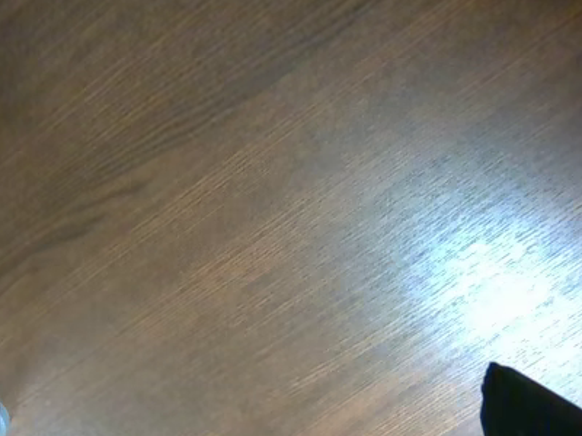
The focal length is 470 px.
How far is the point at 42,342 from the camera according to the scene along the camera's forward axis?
32.5cm

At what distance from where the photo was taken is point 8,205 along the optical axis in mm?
301

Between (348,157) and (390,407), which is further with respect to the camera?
(390,407)

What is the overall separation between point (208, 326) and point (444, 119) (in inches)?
8.45

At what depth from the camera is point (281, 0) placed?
29.8 cm

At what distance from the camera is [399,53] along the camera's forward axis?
315mm

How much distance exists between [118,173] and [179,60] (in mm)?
85

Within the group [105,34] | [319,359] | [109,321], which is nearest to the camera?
[105,34]

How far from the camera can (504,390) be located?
0.304 ft

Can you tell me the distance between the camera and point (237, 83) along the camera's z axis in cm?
30.5

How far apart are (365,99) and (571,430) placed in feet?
0.873

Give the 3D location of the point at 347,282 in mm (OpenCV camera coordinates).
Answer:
(38, 46, 345)

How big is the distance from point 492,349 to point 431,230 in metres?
0.106

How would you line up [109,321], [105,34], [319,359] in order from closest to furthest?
1. [105,34]
2. [109,321]
3. [319,359]

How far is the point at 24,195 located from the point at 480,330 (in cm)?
34.1

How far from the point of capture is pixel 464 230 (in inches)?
13.68

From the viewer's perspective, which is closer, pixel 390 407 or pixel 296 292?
pixel 296 292

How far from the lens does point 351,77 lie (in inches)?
12.37

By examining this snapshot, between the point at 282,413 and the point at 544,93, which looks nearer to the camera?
the point at 544,93

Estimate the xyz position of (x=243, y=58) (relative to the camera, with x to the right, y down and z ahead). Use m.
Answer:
(-0.031, -0.102, 0.302)

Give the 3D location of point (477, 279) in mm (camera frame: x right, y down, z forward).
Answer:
(131, 44, 357)

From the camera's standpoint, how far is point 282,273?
0.338 metres

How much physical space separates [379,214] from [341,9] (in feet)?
0.444
